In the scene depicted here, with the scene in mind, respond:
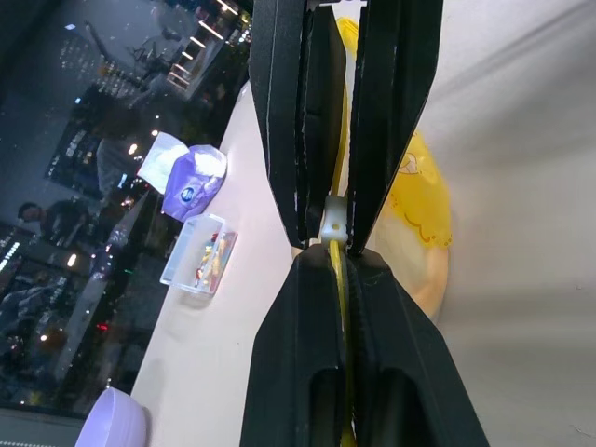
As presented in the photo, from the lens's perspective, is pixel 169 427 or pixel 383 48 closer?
pixel 383 48

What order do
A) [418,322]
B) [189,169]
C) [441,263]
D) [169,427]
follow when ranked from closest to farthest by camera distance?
[418,322], [441,263], [169,427], [189,169]

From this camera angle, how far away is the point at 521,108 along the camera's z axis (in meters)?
0.206

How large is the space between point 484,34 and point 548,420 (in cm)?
23.9

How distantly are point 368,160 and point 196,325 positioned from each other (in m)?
0.407

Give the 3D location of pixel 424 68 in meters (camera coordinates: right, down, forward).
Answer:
(0.027, -0.034, 0.079)

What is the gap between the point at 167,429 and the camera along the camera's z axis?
1.251ft

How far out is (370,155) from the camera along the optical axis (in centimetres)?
8.1

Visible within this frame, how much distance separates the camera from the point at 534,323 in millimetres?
155

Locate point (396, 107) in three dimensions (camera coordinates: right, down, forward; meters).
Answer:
(0.021, -0.026, 0.079)

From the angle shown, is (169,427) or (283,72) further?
(169,427)

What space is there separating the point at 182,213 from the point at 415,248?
52.6 cm

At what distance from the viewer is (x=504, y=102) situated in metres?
0.218

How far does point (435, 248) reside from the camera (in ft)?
0.626

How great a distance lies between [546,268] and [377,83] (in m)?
0.133

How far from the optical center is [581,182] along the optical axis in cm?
16.4

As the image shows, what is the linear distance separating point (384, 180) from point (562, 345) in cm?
12.0

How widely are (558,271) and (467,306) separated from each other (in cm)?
4.3

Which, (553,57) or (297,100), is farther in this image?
(553,57)

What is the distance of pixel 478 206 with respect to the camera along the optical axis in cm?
20.0

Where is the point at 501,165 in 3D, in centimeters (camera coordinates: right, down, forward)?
(11.1, -3.4, 20.1)

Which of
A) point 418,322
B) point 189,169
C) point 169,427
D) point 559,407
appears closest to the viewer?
point 418,322

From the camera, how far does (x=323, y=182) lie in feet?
0.294
